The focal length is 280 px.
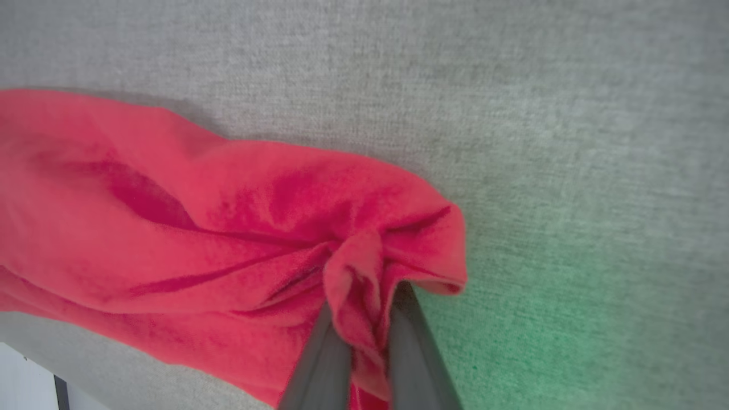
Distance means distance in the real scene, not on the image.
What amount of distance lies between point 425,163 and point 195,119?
0.296 ft

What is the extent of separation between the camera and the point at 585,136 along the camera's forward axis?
0.072 m

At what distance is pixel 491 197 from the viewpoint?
8.0 cm

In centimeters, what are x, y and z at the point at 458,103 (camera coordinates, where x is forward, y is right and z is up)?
(8.0, 2.7, 2.9)

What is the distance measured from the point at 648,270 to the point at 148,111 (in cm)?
16.7

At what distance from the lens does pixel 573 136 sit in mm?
72

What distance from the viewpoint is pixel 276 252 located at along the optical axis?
9.8 cm

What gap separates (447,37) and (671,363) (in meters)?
0.111

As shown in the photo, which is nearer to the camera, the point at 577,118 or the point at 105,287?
the point at 577,118

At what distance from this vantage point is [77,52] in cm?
12.5

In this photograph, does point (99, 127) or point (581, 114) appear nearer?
point (581, 114)

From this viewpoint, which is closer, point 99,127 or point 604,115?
point 604,115

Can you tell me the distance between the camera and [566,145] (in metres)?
0.073

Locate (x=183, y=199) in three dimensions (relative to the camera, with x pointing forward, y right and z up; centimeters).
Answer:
(10.0, -6.5, 0.2)

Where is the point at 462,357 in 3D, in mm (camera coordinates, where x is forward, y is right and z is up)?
(90, 32, -50)

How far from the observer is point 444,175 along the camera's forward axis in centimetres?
8.3

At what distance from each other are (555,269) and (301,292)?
0.079 metres

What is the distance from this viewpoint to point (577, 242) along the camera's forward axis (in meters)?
0.075

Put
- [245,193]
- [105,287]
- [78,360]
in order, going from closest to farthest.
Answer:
[245,193], [105,287], [78,360]

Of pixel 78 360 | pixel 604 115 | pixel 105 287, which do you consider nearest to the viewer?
pixel 604 115

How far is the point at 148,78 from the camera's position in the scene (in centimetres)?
11.2

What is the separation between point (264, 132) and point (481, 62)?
0.073m

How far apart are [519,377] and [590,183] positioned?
63mm
